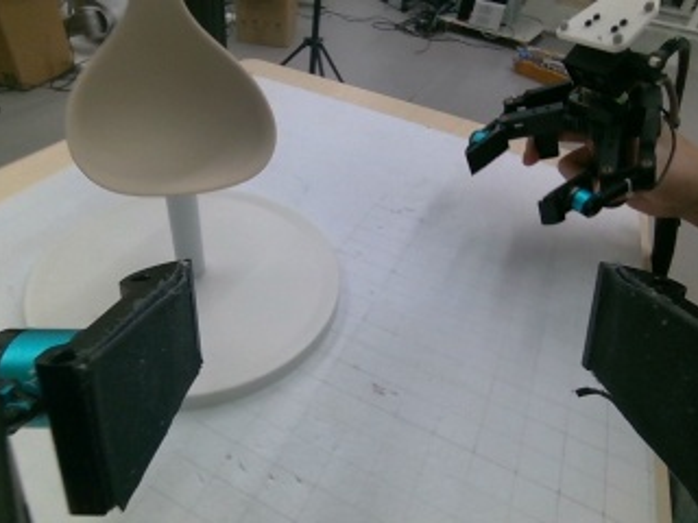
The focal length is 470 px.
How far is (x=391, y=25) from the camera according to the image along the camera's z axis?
316.8 centimetres

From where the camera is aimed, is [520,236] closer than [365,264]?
No

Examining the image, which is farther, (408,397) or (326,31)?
(326,31)

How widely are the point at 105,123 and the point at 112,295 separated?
6.00 inches

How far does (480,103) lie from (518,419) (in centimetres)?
221.9

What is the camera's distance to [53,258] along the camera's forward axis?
32.4 cm

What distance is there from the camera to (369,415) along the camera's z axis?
27.7cm

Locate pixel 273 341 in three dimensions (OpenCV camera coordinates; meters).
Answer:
(-0.047, 0.050, 0.296)

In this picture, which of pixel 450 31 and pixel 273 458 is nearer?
pixel 273 458

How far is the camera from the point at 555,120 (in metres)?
0.365

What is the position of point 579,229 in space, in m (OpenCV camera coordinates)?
(0.224, -0.031, 0.462)

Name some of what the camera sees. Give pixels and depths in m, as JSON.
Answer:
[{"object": "spoon bowl", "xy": [166, 107], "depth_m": 0.190}]

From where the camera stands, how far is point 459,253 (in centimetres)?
40.9

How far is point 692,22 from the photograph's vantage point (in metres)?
3.889

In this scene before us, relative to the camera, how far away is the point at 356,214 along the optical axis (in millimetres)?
434

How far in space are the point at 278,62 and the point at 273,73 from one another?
181.3 centimetres

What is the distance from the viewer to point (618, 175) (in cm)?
31.7

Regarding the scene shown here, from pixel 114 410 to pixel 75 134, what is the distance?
160 millimetres
